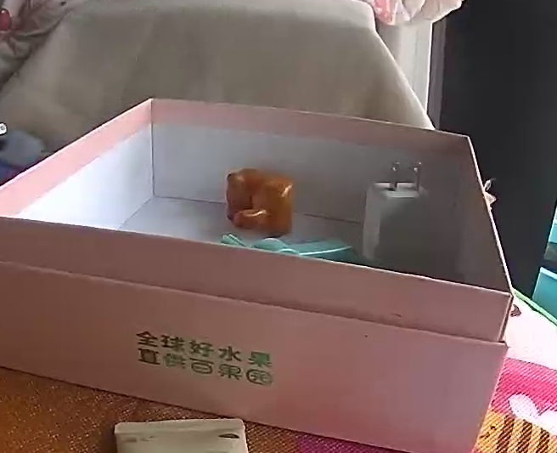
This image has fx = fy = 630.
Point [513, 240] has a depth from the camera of 108.5 cm.
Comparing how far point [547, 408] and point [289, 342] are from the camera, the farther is point [547, 408].
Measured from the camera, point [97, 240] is 20.7 cm away.
